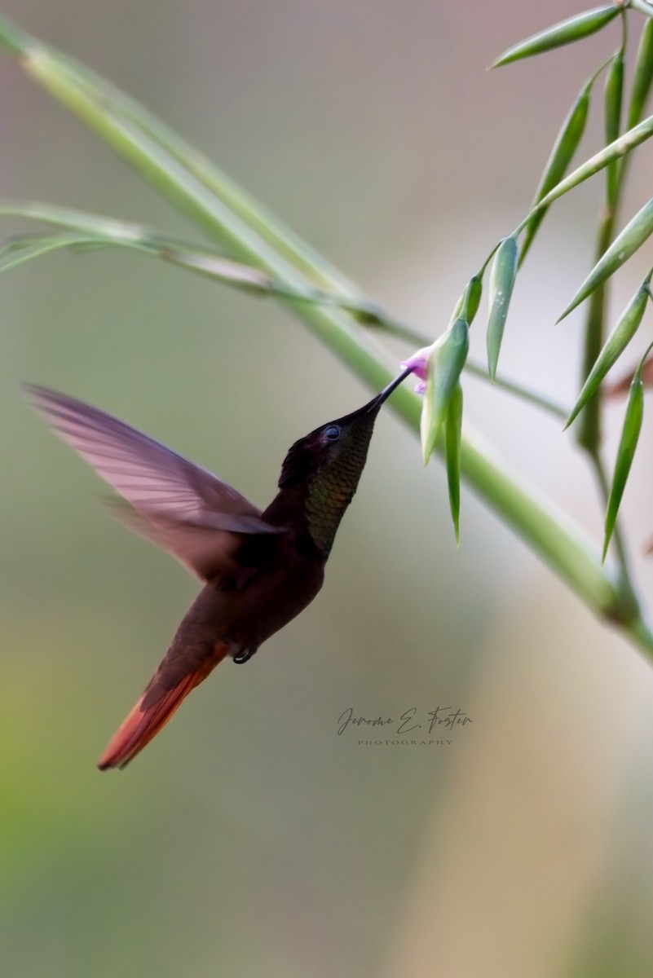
Tell me the distance from the camera to the hummingbird.
(A) 39 centimetres (B) 26 centimetres
Answer: (B)
